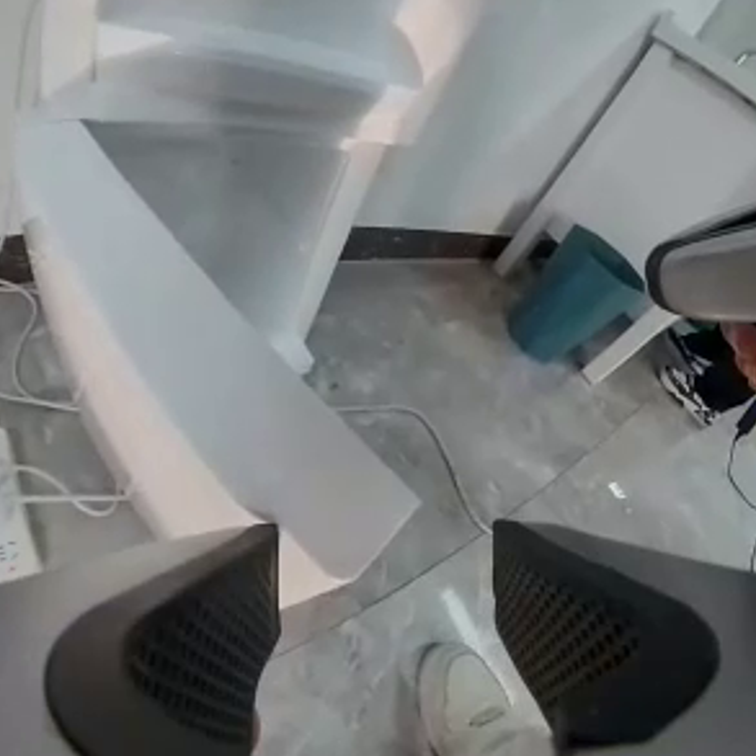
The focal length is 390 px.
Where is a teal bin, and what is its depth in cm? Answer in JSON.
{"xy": [574, 292], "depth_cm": 79.1}
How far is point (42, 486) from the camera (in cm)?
34.0
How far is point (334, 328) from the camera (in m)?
0.711
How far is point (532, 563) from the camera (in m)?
0.078
